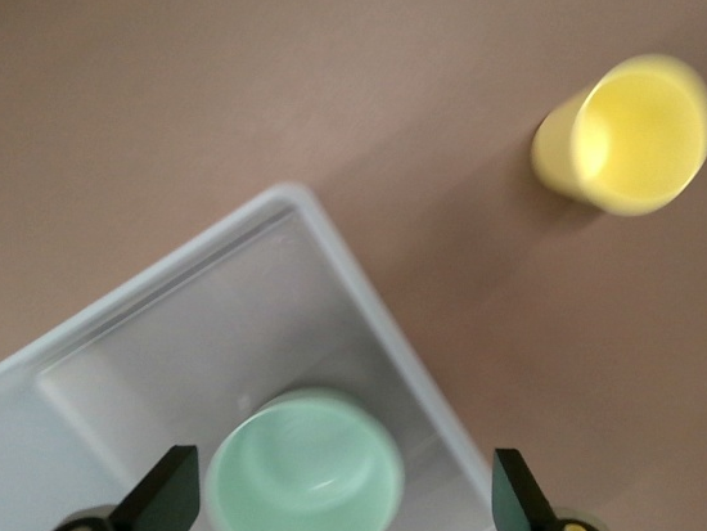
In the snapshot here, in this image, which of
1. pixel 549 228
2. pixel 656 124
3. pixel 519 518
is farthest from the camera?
pixel 549 228

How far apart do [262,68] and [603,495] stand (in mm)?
396

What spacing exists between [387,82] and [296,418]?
0.764ft

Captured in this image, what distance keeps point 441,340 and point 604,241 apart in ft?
0.441

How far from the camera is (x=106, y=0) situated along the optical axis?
0.304 meters

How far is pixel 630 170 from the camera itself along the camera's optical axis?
1.005 ft

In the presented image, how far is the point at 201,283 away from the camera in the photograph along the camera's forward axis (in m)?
0.332

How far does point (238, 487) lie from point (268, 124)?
23.9 centimetres

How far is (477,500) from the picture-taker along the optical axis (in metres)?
0.368

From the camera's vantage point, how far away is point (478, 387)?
35.3 centimetres

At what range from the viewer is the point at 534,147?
328 millimetres

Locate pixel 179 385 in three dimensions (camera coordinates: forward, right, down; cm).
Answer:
(34.3, -11.8, 8.1)

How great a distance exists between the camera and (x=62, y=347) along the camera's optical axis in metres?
0.336

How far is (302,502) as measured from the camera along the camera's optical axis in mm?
351

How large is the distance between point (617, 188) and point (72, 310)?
36.0 cm

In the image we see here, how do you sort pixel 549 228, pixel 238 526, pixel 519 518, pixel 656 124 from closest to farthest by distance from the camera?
pixel 519 518, pixel 656 124, pixel 238 526, pixel 549 228

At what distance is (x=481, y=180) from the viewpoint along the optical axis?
330mm

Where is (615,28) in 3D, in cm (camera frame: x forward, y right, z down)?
(31.8, 17.3, -15.6)

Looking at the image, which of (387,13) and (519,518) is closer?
(519,518)

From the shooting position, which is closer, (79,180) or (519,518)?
(519,518)

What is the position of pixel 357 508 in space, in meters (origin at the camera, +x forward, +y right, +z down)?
(0.333, 0.003, 0.163)

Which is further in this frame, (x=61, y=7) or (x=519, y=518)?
(x=61, y=7)

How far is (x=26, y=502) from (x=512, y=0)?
46.7cm
